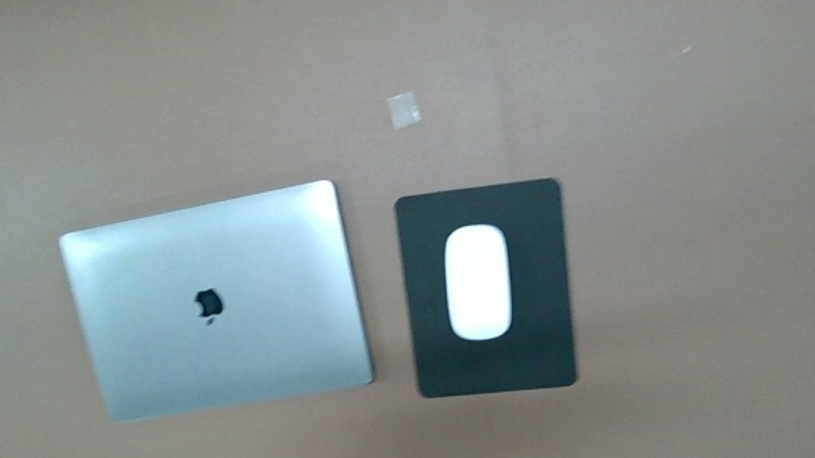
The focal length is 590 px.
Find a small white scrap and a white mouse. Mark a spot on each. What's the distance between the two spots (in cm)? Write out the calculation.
Small white scrap: pixel (405, 111), depth ≈ 56.8 cm
White mouse: pixel (474, 250), depth ≈ 58.0 cm
Offset across the image ≈ 15.1 cm
Depth offset = 58.0 - 56.8 = 1.2 cm
Straight-line distance = √(offset across the image² + depth offset²) = √(15.1² + 1.2²) = 15.1 cm
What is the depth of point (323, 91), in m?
0.57
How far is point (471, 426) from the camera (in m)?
0.61
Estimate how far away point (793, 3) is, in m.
0.51
